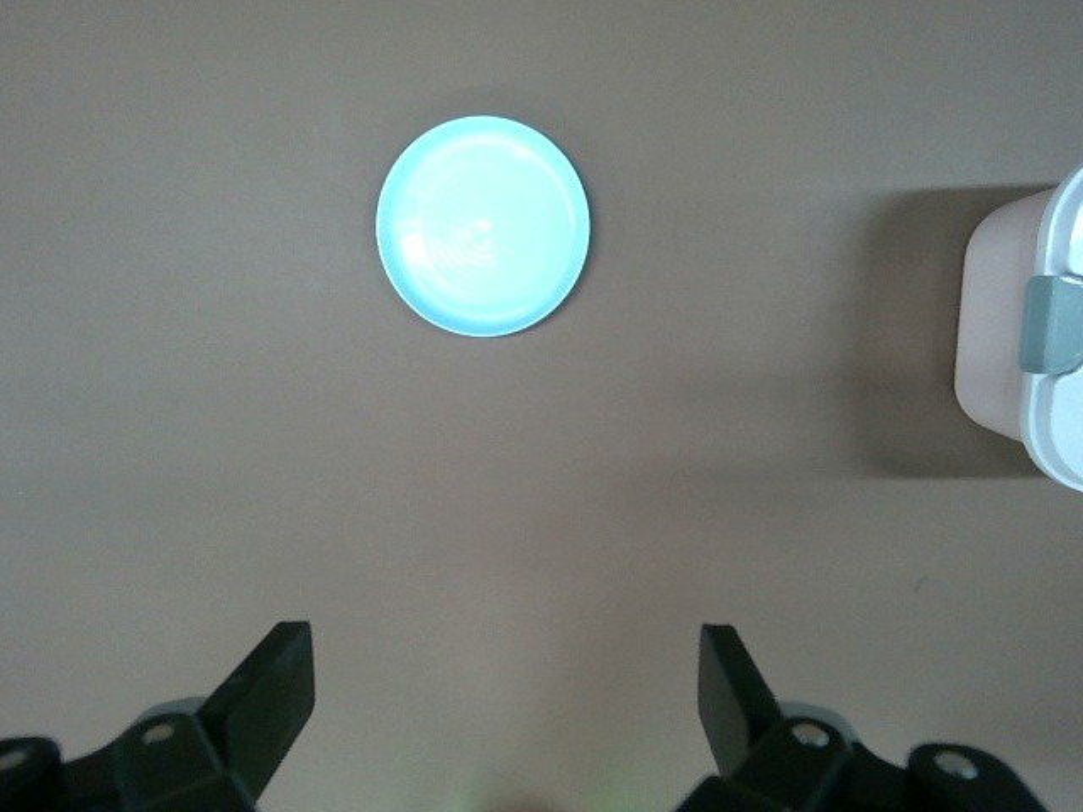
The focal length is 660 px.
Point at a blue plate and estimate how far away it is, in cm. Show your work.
Location: (483, 227)
Opposite edges: (483, 115), (483, 335)
Span in pixels = 335 - 115 = 220 px
Real span ~ 18.6 cm
Depth = focal length * real span / span in pixels = 660 * 18.6 / 220 = 55.8 cm
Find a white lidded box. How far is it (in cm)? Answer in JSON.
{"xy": [1016, 339], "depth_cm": 48.0}
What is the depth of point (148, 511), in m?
0.64
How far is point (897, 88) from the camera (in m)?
0.55
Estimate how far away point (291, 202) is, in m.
0.58
